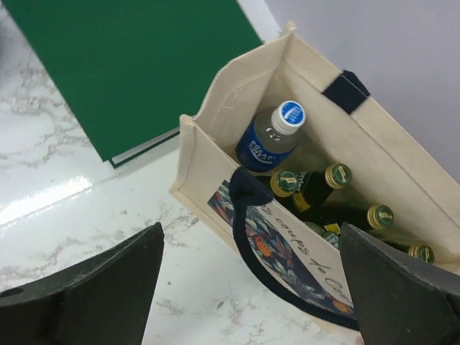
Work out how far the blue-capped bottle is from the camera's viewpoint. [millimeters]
348

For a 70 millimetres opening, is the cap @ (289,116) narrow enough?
yes

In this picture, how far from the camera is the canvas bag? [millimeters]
328

